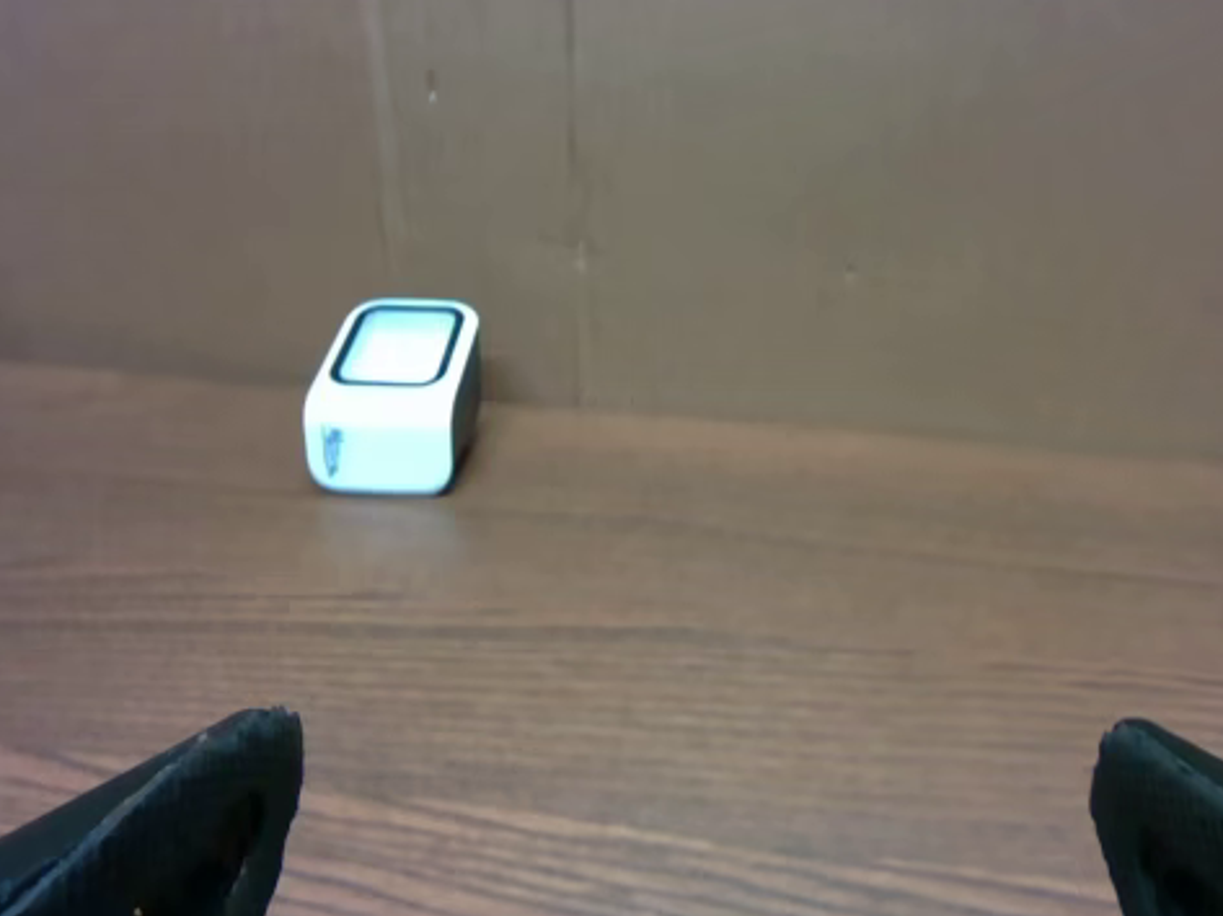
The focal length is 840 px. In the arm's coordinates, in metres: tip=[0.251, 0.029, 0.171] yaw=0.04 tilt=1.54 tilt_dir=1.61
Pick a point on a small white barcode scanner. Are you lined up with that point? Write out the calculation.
Small white barcode scanner: at (389, 412)
Where the gripper would land if it went straight down: below the image
Error right in the image ≈ -0.180 m
Error up in the image ≈ 0.380 m
Image right, in the arm's axes = (cos(yaw), sin(yaw)) = (cos(0.04), sin(0.04)) = (0.999, 0.040)
Image up, in the arm's axes = (-sin(yaw), cos(yaw)) = (-0.040, 0.999)
Move = error right × image right + error up × image up = -0.180 × (0.999, 0.040) + 0.380 × (-0.040, 0.999) = (-0.195, 0.372) m
Target = tip + move = (0.251, 0.029) + (-0.195, 0.372) = (0.056, 0.401) m
Length of the move = √((-0.195)² + 0.372²) = 0.420 m
Lined up (within 0.02 m)? 0.420 ≥ 0.02, so no
